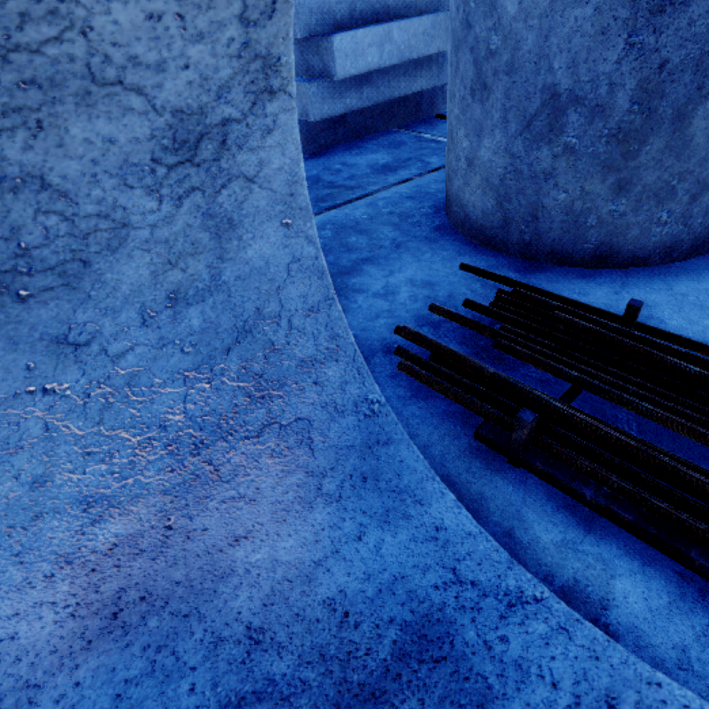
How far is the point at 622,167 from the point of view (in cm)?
192

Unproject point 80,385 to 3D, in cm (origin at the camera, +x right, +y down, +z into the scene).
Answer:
(-57, 7, 93)

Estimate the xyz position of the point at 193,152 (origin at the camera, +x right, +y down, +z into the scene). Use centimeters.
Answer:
(-31, -39, 88)

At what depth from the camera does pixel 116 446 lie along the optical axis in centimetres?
97

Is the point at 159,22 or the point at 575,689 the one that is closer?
the point at 159,22

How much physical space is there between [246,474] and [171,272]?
503mm

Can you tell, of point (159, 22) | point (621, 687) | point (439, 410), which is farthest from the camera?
point (439, 410)

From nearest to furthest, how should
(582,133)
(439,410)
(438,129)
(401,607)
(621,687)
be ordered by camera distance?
(621,687)
(401,607)
(439,410)
(582,133)
(438,129)

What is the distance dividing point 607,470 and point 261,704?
3.52ft

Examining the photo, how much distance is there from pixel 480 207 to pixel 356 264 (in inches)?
29.5

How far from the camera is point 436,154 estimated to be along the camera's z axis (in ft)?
13.0

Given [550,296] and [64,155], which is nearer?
[64,155]

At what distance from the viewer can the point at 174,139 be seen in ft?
2.77

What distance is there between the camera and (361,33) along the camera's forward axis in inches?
153

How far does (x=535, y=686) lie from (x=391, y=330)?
4.73 feet

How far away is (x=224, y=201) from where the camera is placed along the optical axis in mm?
966

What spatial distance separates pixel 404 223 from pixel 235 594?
2.47 metres

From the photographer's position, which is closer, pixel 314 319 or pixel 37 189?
pixel 37 189

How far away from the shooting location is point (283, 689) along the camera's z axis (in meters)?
0.87

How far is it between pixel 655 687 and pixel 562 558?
39 cm

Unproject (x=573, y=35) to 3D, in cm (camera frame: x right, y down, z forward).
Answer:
(85, -122, 175)

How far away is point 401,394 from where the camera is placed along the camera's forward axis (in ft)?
5.52

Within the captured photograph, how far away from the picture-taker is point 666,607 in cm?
100
